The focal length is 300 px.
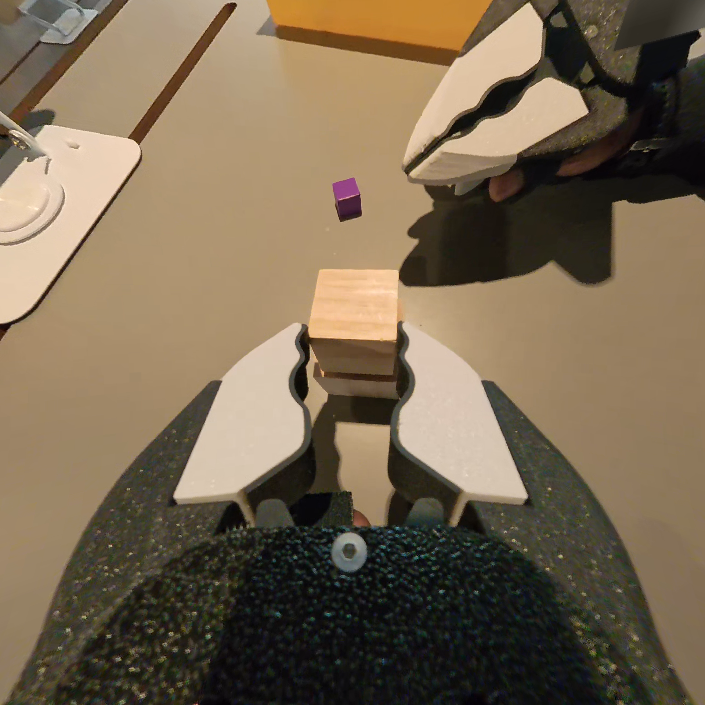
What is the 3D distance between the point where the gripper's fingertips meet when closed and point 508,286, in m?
0.152

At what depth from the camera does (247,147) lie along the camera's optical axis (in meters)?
0.304

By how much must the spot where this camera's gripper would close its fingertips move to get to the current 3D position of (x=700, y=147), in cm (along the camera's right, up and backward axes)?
(24.8, 13.6, -6.6)

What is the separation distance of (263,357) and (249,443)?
3.7 centimetres

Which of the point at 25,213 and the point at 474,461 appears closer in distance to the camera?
the point at 474,461

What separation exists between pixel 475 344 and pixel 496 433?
15.0 cm

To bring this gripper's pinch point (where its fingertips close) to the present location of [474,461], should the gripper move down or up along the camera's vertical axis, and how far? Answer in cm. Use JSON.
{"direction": "down", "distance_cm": 3.5}

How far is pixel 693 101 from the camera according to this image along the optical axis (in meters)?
0.198

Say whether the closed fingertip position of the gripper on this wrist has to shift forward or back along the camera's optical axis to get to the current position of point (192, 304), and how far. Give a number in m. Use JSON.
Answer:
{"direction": "forward", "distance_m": 0.106}

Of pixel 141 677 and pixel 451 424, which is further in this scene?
pixel 451 424

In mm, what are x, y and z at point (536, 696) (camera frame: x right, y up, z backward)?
(23, -43, -37)

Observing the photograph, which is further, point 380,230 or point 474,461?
point 380,230

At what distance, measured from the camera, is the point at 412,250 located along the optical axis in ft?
0.807

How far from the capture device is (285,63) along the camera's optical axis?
0.342 m

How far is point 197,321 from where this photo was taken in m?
0.244

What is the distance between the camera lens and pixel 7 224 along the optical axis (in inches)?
11.26

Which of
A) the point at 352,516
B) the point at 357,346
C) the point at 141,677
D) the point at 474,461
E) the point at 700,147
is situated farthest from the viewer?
the point at 700,147

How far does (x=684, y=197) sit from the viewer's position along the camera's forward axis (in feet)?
0.775

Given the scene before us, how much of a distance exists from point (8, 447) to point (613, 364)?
44.3 cm

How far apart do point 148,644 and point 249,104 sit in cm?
43.2

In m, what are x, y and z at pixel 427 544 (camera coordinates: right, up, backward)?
(0.013, -0.033, -0.051)

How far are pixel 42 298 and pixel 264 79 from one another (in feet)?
1.067

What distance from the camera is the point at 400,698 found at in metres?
0.037

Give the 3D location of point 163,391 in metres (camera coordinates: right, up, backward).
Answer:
(-0.145, -0.030, -0.227)

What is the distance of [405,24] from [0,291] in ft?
1.571

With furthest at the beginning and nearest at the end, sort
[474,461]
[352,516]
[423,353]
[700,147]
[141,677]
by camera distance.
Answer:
[700,147], [352,516], [423,353], [474,461], [141,677]

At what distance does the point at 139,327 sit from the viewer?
248 mm
